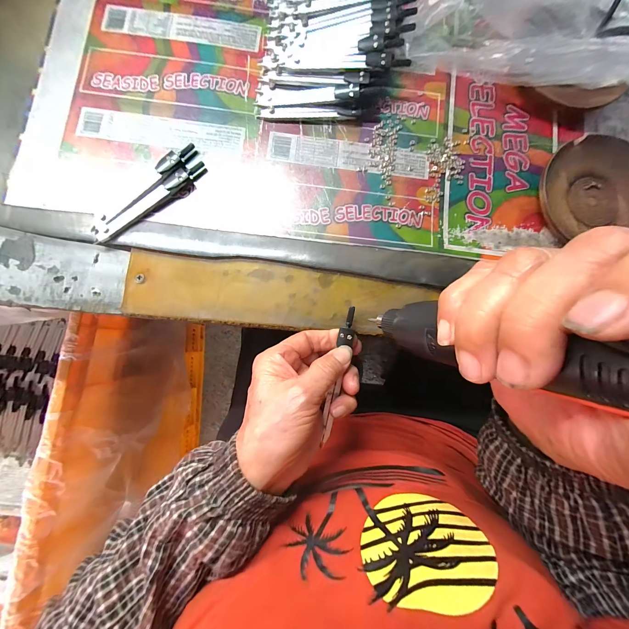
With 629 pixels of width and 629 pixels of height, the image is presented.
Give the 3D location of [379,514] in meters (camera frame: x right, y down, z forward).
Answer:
(0.048, 0.150, 0.202)

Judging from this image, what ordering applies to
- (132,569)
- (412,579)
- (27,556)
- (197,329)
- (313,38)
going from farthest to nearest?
(197,329) → (27,556) → (313,38) → (132,569) → (412,579)

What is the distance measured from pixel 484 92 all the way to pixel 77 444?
2.108 feet

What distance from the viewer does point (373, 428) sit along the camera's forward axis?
1.006 feet

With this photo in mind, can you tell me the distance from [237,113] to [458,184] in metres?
0.223

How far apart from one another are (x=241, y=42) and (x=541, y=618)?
0.484 meters

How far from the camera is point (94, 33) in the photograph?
0.262 m

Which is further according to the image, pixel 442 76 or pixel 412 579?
pixel 442 76

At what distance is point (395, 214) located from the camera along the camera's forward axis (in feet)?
0.829

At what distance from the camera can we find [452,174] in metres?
0.260

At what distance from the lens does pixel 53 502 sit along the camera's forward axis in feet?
1.096

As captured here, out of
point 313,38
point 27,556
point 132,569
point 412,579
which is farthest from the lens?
point 27,556

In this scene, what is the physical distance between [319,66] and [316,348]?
0.258 m

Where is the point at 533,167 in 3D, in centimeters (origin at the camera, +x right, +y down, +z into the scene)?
(21.4, -14.3, 26.4)

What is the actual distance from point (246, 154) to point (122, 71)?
0.477ft

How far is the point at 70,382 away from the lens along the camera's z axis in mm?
349

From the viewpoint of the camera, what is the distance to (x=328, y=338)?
0.230m

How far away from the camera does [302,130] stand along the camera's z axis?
26.2cm

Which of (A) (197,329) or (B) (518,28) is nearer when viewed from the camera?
(B) (518,28)

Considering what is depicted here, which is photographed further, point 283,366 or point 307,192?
point 307,192

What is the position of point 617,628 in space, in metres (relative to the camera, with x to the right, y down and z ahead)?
(0.178, 0.184, 0.159)

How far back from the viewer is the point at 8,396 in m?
0.476

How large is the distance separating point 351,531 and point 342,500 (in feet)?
0.069
